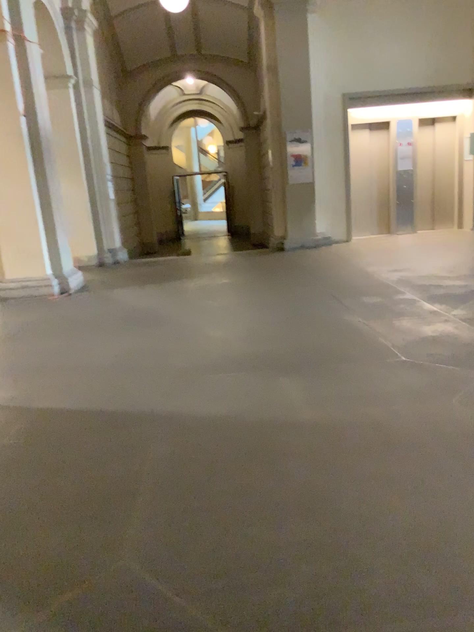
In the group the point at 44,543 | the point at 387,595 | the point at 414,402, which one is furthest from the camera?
the point at 414,402

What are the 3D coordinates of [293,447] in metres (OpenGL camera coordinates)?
(0.27, -0.65, -2.48)

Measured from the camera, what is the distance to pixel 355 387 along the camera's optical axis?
3105 mm

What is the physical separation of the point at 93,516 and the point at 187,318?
9.80 ft

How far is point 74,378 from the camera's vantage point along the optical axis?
3.66 m

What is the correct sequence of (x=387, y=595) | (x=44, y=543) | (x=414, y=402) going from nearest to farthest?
1. (x=387, y=595)
2. (x=44, y=543)
3. (x=414, y=402)

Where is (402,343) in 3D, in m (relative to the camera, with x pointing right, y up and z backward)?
(1.22, -0.25, -3.83)

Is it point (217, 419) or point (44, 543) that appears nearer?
point (44, 543)

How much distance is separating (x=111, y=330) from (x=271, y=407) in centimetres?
227

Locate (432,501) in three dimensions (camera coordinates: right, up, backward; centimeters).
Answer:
(74, -72, -197)

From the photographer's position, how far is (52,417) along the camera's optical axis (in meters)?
3.04

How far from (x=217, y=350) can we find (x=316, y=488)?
1977mm

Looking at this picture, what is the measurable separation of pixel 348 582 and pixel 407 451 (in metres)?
0.85

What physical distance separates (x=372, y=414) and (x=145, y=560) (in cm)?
143

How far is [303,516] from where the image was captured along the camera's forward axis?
76.9 inches

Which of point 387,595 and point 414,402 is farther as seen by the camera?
point 414,402

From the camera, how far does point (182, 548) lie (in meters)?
1.83

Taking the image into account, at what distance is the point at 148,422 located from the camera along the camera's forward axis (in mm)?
2885

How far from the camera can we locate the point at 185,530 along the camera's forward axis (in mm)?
1922

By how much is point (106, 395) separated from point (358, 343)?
1.85 m

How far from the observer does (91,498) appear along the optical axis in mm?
2174

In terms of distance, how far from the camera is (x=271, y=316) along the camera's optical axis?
190 inches
